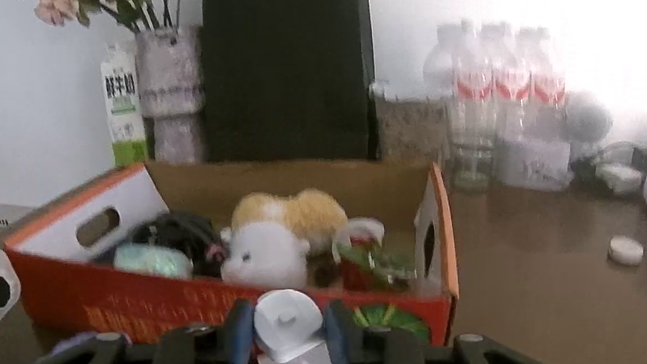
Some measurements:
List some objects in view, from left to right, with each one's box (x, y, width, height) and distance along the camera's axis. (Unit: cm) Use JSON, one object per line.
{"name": "red cardboard box", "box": [5, 161, 454, 183], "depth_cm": 32.7}
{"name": "green white milk carton", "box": [101, 44, 48, 123], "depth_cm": 69.5}
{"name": "grey flower vase", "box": [136, 28, 68, 136], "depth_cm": 64.5}
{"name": "white plush toy", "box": [221, 221, 89, 69], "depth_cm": 30.6}
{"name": "clear plastic bottle", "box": [422, 23, 41, 74], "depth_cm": 61.5}
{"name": "clear plastic bottle", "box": [449, 27, 47, 163], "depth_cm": 56.3}
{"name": "clear plastic bottle", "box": [493, 24, 38, 118], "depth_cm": 55.0}
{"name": "clear plastic bottle", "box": [529, 28, 36, 114], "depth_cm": 55.0}

